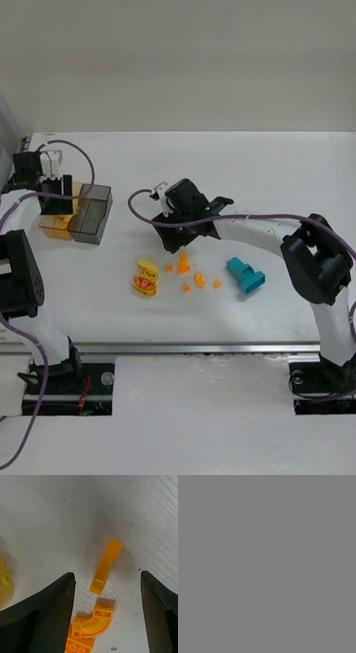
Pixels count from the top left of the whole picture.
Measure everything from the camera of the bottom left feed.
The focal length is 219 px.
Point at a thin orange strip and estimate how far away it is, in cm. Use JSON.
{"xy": [106, 565], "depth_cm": 15.3}
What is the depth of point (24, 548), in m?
0.174
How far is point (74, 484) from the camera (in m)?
0.156
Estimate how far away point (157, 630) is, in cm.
8.7
